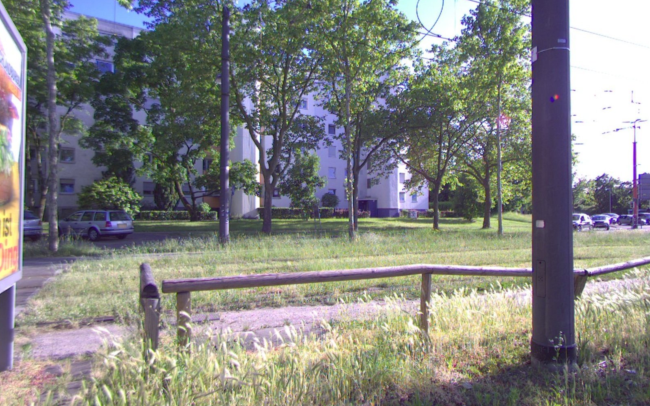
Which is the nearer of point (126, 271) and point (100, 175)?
point (126, 271)

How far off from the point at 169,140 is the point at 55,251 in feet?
36.4

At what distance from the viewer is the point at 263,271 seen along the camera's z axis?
28.8ft

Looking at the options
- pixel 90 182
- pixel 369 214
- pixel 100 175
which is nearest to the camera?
pixel 90 182

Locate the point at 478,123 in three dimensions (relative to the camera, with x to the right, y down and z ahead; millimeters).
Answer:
(14705, -7289, 37785)

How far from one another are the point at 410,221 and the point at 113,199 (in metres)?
27.5

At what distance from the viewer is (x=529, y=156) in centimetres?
346

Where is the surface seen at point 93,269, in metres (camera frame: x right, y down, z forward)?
(-4.87, 1.36, 8.62)

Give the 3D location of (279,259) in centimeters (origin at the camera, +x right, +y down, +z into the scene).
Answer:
(-120, 145, 1071)

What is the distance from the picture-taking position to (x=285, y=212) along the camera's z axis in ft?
145

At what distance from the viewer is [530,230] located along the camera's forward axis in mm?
3410

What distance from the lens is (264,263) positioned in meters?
9.94

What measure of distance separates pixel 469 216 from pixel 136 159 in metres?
39.6

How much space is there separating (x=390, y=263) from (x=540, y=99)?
6.62 metres

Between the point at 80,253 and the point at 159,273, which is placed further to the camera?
the point at 80,253

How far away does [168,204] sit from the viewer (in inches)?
1516

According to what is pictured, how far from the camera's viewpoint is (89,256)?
32.5ft

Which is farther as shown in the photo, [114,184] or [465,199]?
[465,199]

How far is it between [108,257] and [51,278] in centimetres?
246

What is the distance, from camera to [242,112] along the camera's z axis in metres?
22.2

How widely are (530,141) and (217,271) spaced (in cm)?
642

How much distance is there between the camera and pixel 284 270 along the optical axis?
29.4 ft

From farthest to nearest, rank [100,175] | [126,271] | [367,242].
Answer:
[100,175] > [367,242] > [126,271]
